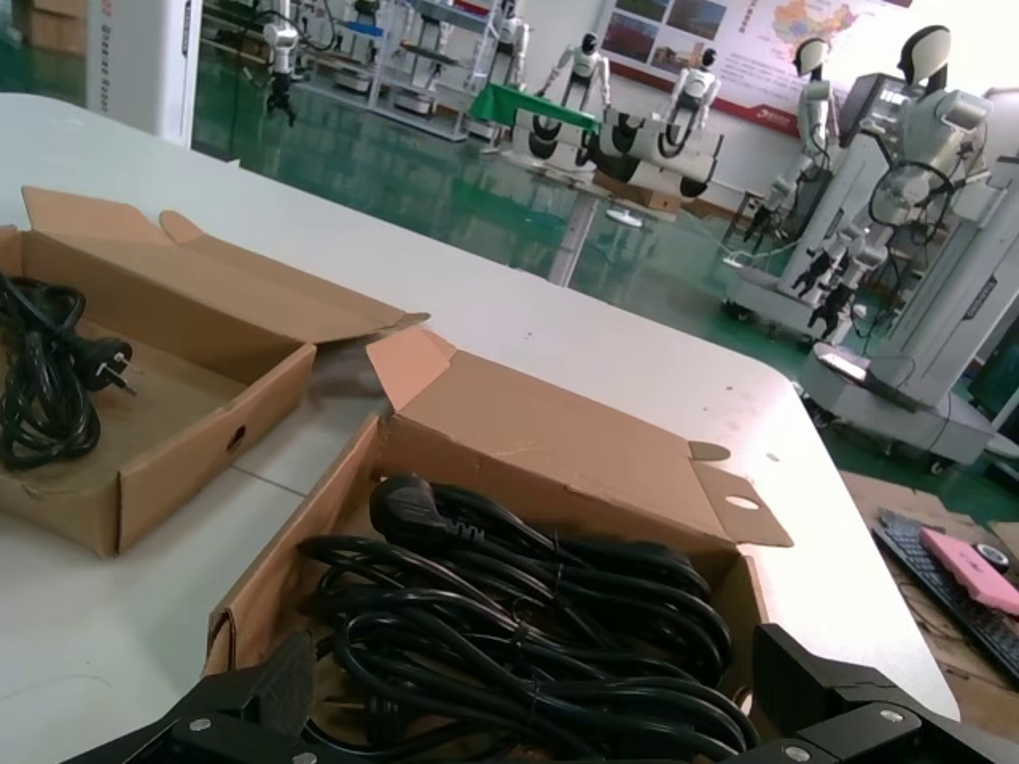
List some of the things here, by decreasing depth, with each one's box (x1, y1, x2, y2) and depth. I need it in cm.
1. metal shelf rack: [205, 0, 502, 142], 451.5 cm
2. small humanoid robot: [487, 0, 530, 89], 423.1 cm
3. wall poster: [600, 0, 916, 135], 421.6 cm
4. small humanoid robot: [537, 33, 610, 111], 402.6 cm
5. green cloth: [471, 84, 602, 134], 393.5 cm
6. small humanoid robot: [666, 48, 721, 151], 392.2 cm
7. small humanoid robot: [744, 38, 837, 240], 236.3 cm
8. small humanoid robot: [798, 25, 992, 339], 173.2 cm
9. pink box: [922, 528, 1019, 616], 103.4 cm
10. black keyboard: [873, 511, 1019, 688], 96.6 cm
11. open cardboard box: [0, 188, 422, 557], 43.9 cm
12. open cardboard box: [205, 328, 791, 692], 41.8 cm
13. black power cable: [0, 274, 134, 468], 34.0 cm
14. black power cable: [301, 476, 758, 762], 28.0 cm

